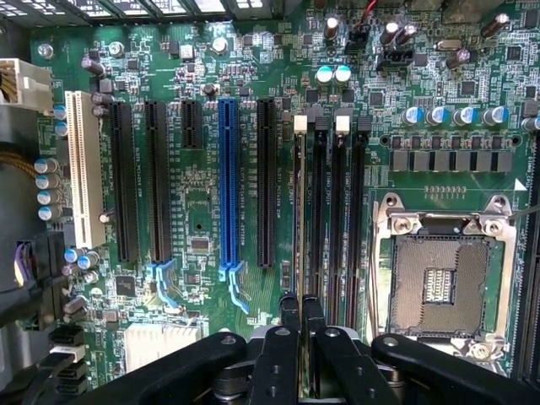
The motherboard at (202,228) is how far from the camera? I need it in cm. Approx. 19.2 cm
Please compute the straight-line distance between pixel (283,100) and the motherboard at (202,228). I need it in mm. Approx. 85 mm
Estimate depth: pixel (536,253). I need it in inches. Approx. 6.8 in
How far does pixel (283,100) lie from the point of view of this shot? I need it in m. Approx. 0.178 m
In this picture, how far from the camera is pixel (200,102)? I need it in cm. Approx. 18.3 cm
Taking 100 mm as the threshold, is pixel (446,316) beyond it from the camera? Yes
